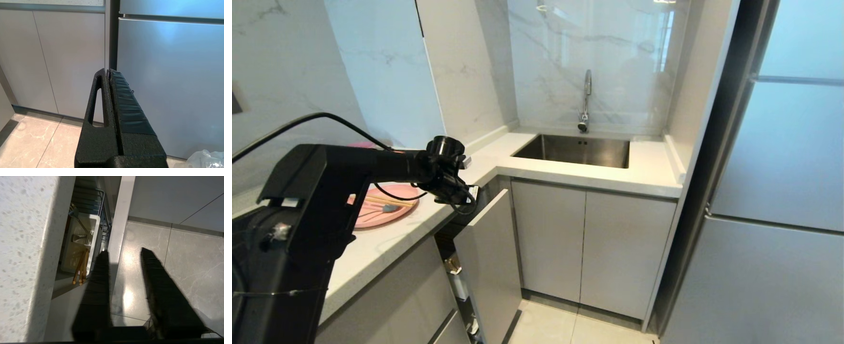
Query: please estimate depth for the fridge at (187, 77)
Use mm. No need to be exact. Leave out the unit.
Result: 645
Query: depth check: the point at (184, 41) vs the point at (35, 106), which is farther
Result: point at (35, 106)
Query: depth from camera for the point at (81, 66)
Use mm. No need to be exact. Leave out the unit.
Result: 798
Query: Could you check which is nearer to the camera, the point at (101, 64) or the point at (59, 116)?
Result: point at (101, 64)
